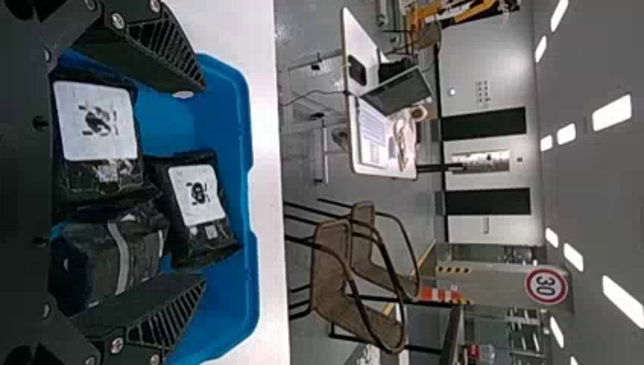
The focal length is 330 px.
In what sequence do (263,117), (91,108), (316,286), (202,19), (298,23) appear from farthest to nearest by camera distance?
1. (298,23)
2. (316,286)
3. (263,117)
4. (202,19)
5. (91,108)

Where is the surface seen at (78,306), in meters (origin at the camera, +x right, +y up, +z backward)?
(-0.184, -0.093, -0.242)

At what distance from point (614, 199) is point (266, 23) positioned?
4.855m

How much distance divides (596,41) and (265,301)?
18.492ft

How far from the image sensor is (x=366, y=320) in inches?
49.26

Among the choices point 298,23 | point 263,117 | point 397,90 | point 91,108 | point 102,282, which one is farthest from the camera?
point 298,23

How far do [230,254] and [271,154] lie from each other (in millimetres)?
249

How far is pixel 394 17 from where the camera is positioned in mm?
4879

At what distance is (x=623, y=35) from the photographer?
3712 mm

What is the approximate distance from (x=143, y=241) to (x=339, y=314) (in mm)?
1374

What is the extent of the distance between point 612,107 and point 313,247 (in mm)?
4472

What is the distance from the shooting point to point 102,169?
0.908ft

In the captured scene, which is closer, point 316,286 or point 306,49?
point 316,286

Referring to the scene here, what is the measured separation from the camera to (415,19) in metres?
5.856

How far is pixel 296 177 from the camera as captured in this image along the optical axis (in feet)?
7.153

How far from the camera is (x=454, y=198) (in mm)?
7239

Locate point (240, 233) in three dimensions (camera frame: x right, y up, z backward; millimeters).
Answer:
(-106, -64, -405)

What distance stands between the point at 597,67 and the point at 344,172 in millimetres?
3941

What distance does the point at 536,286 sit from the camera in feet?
17.634

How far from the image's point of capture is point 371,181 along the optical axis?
366.5 cm

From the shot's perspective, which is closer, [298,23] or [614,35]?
[298,23]

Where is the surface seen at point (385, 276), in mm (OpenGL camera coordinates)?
(338, -549, -1906)

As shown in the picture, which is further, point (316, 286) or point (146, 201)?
point (316, 286)
